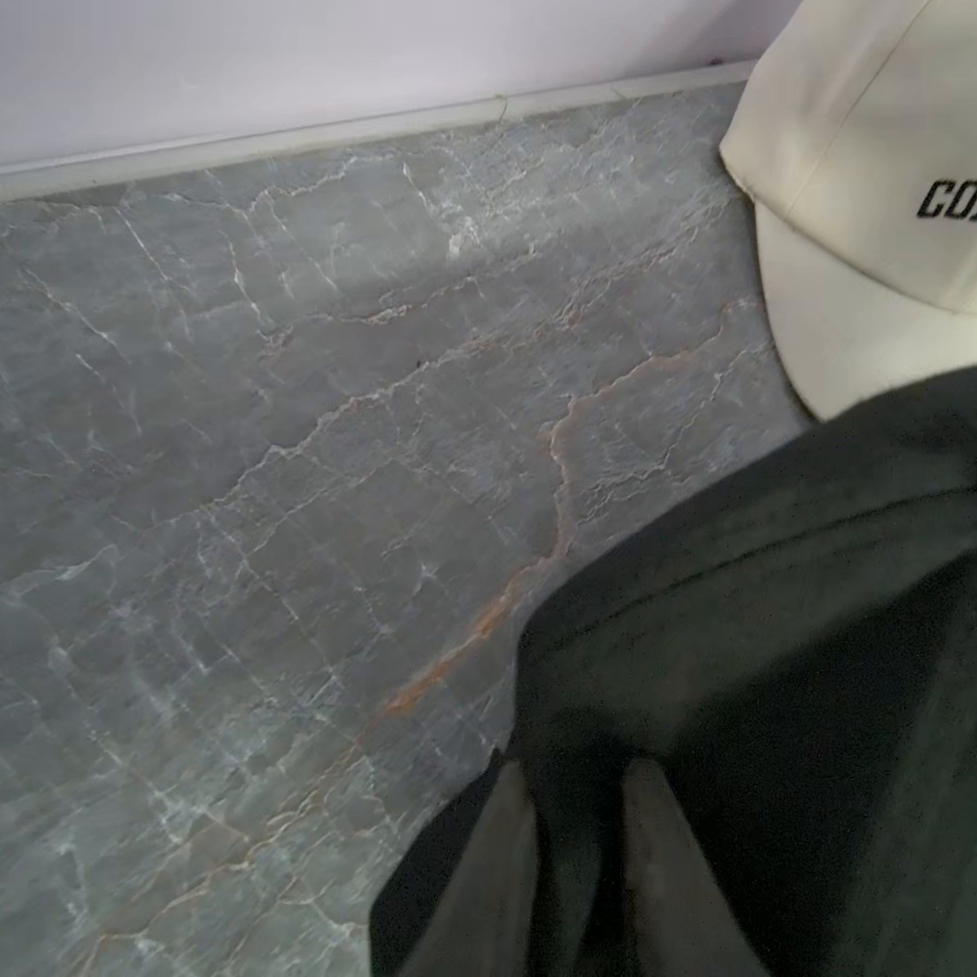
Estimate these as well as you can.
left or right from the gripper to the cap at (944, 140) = right
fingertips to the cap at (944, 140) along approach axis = 19.4 centimetres
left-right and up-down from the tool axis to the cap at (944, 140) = right by 15.3 centimetres / up by 10.3 centimetres
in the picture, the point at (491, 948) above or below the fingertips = below
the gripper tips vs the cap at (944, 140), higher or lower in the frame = lower
